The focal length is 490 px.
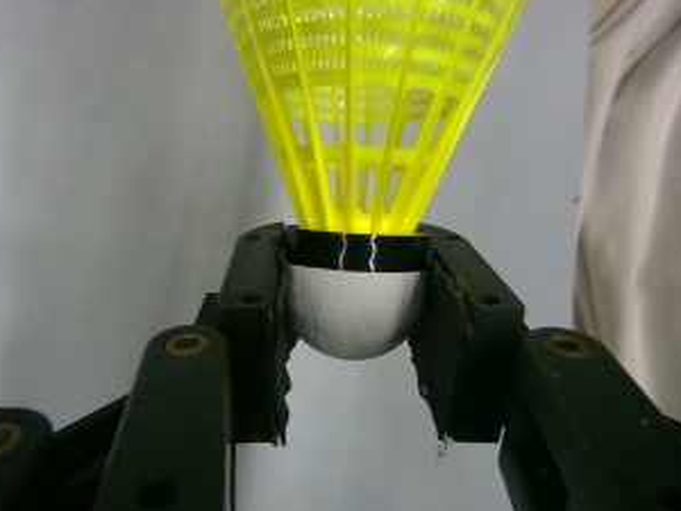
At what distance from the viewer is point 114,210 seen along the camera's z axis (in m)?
0.190

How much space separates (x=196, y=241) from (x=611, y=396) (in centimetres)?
16.1

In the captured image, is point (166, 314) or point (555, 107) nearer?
point (166, 314)

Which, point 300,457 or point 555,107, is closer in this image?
point 300,457

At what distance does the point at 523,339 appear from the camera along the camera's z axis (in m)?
0.075

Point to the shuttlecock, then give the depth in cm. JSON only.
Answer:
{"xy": [373, 89], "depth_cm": 7.9}

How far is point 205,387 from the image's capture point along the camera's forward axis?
6.1 centimetres

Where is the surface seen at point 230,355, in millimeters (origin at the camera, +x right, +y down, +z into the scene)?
(-17, 15, 75)

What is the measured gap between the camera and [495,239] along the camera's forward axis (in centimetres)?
21.5

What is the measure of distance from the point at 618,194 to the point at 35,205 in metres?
0.268

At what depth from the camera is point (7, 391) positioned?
17.6 centimetres

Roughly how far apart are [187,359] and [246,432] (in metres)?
0.020

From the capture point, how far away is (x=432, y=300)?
3.61 inches

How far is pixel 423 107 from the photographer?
3.24 inches

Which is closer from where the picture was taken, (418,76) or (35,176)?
(418,76)

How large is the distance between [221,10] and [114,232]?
104 millimetres

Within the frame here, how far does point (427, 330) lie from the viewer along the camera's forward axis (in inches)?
3.66

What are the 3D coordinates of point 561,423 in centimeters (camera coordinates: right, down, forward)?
(2.6, 2.0, 6.0)
